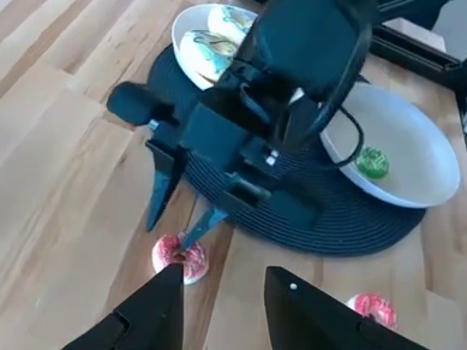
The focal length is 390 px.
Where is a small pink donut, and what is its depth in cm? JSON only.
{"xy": [166, 250], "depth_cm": 33.5}
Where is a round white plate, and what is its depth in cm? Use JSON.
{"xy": [419, 184], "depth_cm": 48.8}
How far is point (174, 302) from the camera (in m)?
0.081
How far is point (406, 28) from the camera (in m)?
0.740
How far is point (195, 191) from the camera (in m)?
0.400
